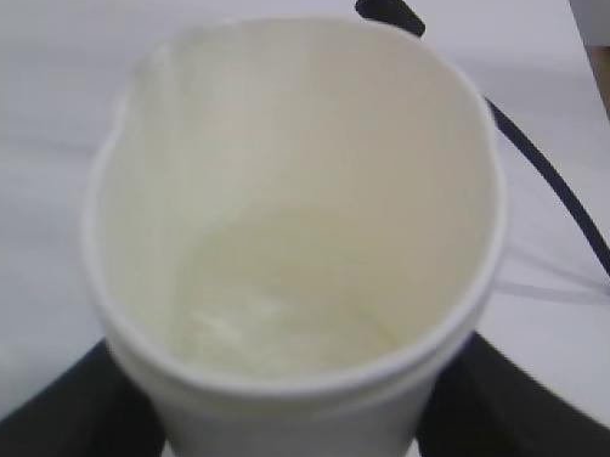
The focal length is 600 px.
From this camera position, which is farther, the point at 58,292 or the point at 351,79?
the point at 58,292

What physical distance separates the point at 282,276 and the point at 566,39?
0.343m

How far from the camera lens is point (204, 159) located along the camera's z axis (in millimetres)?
122

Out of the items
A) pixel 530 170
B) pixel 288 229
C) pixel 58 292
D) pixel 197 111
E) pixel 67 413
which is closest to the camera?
pixel 67 413

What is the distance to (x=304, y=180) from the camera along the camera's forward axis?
0.134 meters

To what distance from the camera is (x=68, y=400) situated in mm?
82

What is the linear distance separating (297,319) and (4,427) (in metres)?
0.083

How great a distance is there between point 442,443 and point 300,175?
0.200ft

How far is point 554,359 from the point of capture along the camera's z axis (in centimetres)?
23.5

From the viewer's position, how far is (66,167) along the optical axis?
288 millimetres

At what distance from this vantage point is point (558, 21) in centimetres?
42.2

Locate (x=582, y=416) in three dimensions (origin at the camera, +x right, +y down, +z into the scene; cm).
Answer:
(3.6, 2.4, 8.2)

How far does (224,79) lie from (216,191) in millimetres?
26

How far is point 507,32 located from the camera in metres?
0.406

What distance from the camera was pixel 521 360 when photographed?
0.767 ft

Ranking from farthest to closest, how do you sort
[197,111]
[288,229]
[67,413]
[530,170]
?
[530,170]
[288,229]
[197,111]
[67,413]

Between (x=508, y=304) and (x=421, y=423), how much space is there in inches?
5.98

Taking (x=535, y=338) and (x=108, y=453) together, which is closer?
(x=108, y=453)

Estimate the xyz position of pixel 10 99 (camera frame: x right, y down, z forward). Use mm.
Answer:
(-163, -71, 322)

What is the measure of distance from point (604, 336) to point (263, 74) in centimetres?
19.4

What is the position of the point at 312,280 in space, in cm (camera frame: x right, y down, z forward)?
(0.2, 1.3, 15.1)

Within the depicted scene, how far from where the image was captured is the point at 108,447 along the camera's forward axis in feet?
0.262
